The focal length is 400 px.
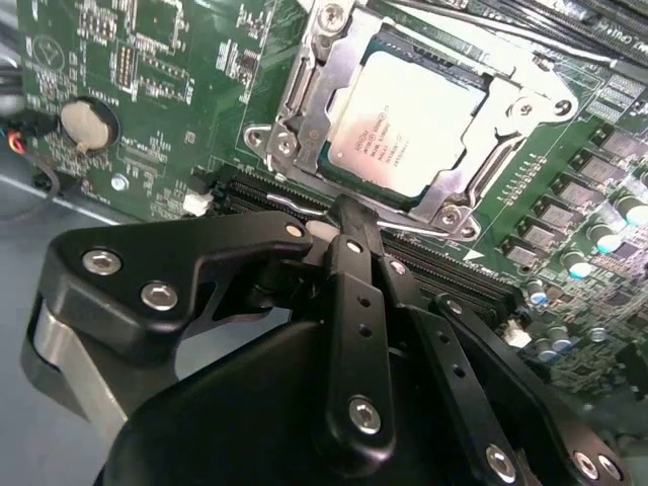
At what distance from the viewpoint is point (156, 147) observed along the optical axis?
0.555 feet

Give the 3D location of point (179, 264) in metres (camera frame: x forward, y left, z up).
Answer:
(0.081, 0.029, -0.005)

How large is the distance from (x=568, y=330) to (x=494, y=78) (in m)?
0.13

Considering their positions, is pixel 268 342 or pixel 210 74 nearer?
pixel 268 342

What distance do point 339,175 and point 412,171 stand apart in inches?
1.09

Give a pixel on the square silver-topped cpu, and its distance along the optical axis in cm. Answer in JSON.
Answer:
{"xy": [400, 126], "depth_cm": 14.0}

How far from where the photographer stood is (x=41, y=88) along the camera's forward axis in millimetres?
162

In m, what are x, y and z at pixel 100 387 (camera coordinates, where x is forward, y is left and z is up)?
(0.066, 0.037, -0.024)

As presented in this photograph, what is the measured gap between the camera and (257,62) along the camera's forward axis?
14.3 cm

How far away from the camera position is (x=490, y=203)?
160 mm

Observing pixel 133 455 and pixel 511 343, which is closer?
pixel 133 455

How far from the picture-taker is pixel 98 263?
7.2 centimetres

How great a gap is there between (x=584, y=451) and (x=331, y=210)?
0.347 feet

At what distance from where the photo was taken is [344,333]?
81 millimetres

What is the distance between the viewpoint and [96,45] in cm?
14.9

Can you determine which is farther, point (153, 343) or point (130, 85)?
point (130, 85)

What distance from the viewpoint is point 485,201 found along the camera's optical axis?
0.524 ft

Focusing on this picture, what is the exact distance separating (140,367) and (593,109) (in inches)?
6.08
